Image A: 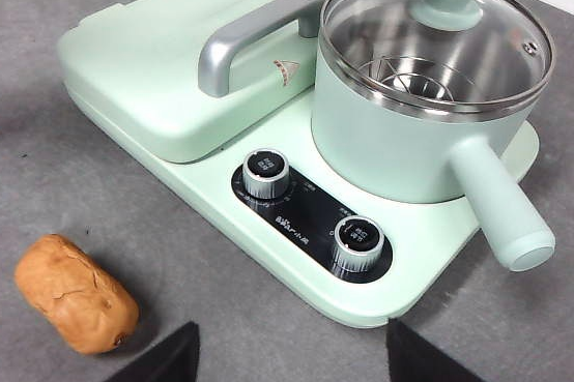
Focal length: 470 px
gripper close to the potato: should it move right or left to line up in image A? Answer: Left
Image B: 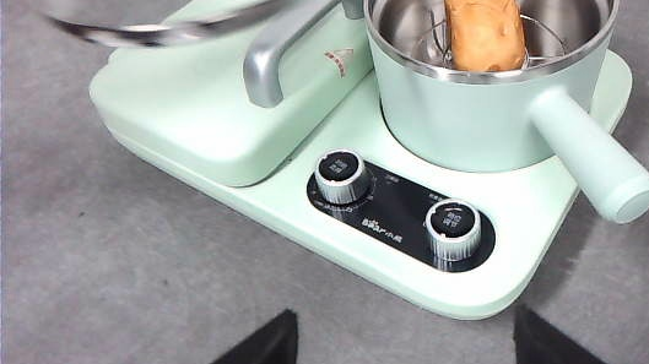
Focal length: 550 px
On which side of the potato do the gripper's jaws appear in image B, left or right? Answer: Left
